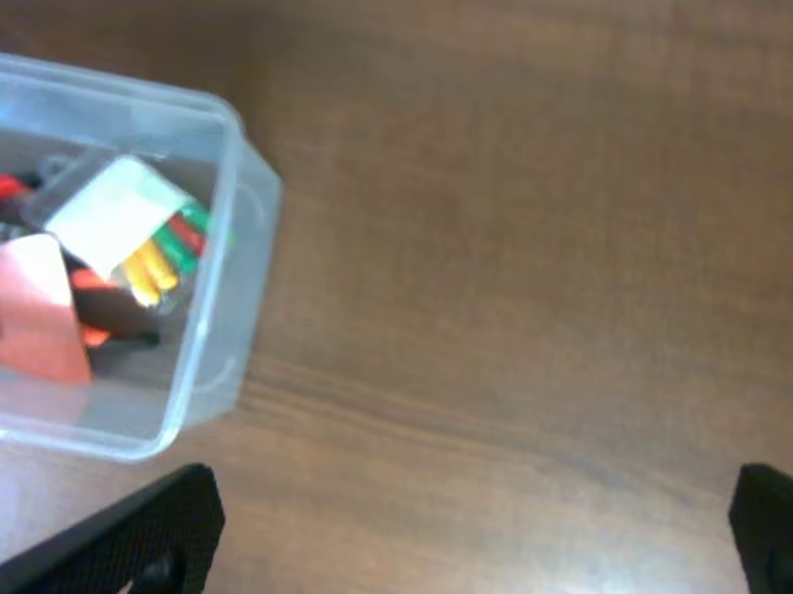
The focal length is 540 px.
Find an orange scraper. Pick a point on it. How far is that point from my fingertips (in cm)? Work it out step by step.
Where the fingertips would meet: pixel (468, 492), depth ≈ 9.5 cm
Orange scraper: pixel (20, 271), depth ≈ 32.5 cm
Ahead = object depth − fingertip depth = 32.5 − 9.5 = 23.0 cm
Right of the fingertips ≈ -27.5 cm
Down from the fingertips ≈ -5.0 cm
Distance = √(ahead² + right² + down²) = √(23.0² + (-27.5)² + (-5.0)²) = 36.2 cm
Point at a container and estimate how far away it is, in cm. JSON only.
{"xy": [35, 113], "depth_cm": 32.9}
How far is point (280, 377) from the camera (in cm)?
35.8
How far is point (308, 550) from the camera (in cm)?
34.9
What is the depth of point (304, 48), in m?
0.38
